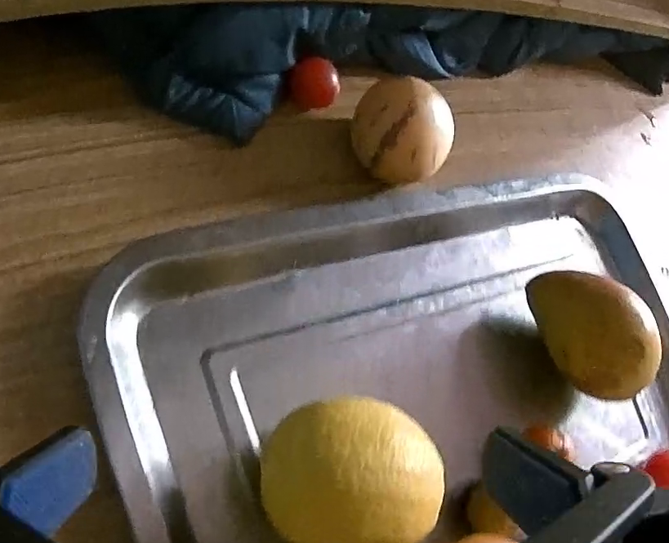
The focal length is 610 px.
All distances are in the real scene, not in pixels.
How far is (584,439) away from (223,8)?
0.260 metres

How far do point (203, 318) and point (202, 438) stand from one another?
0.047 meters

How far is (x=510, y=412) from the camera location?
0.860 ft

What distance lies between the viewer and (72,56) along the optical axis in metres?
0.261

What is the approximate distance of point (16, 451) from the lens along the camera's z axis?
0.600ft

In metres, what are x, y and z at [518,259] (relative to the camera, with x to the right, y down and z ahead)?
(0.095, -0.006, 0.301)

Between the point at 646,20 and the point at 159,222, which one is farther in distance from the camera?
the point at 646,20

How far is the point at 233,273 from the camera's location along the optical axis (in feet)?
0.778

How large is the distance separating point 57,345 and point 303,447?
9.9 centimetres

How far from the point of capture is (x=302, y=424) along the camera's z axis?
186 millimetres

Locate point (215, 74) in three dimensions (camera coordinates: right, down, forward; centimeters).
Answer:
(-5.3, -8.9, 25.9)

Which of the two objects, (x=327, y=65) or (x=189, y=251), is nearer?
(x=189, y=251)

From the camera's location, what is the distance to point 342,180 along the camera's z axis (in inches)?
11.23

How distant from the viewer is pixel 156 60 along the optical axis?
251mm

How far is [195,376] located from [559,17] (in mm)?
291

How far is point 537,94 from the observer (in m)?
0.374

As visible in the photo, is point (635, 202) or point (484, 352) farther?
point (635, 202)

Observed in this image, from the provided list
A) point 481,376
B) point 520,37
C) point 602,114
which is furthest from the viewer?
point 602,114

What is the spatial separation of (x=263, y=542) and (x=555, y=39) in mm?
337

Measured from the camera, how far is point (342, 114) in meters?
0.303

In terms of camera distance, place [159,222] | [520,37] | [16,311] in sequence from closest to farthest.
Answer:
[16,311] < [159,222] < [520,37]

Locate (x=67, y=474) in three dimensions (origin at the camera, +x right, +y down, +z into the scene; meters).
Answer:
(-0.054, 0.042, 0.111)

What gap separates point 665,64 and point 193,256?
1.374ft
